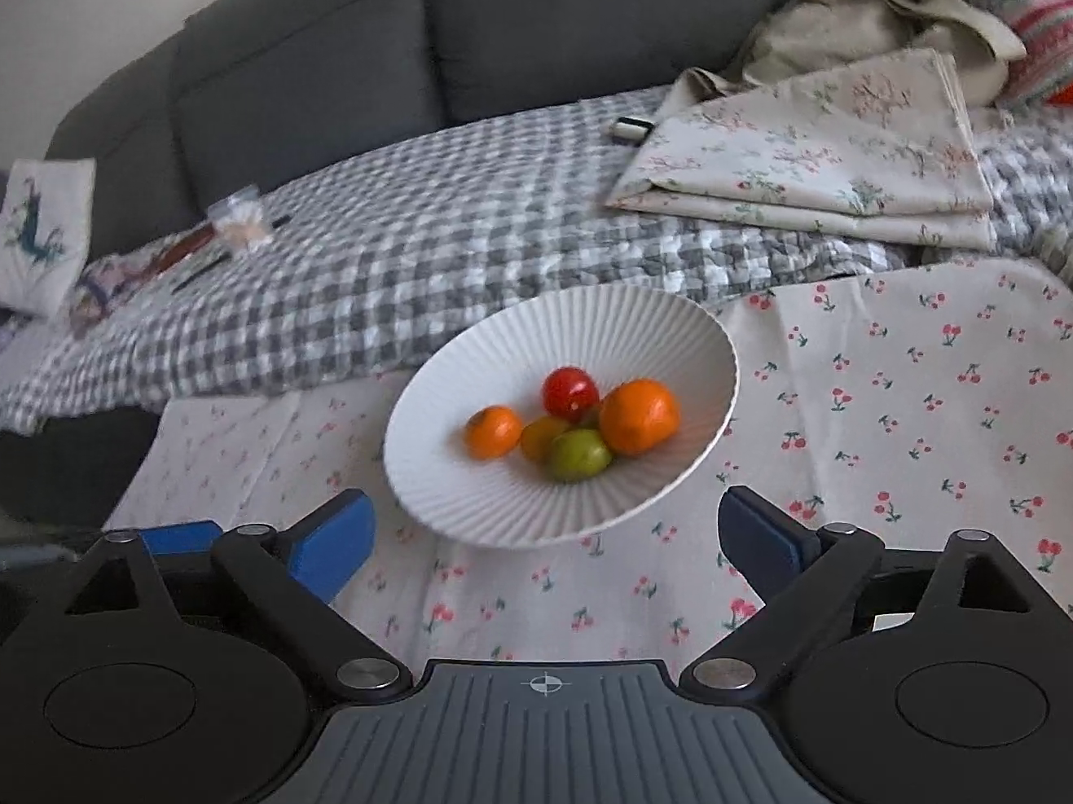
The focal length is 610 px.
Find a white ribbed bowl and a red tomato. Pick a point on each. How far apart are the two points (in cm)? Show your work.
White ribbed bowl: at (617, 332), depth ≈ 40.4 cm
Red tomato: at (567, 391), depth ≈ 35.9 cm
Offset across the image ≈ 5.0 cm
Depth offset = 40.4 - 35.9 = 4.5 cm
Distance = sqrt(offset across the image^2 + depth offset^2) = sqrt(5.0^2 + 4.5^2) = 6.7 cm
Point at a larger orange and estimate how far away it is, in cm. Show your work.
Location: (639, 413)
Opposite edges: (602, 437), (673, 394)
Apparent size = sqrt((673 - 602)^2 + (437 - 394)^2) = 83 px
True size ≈ 4.3 cm
Distance = focal length * true size / apparent size = 610 * 4.3 / 83 = 31.6 cm
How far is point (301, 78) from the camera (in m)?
0.92
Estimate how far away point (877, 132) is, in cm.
44.8
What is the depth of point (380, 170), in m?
0.82
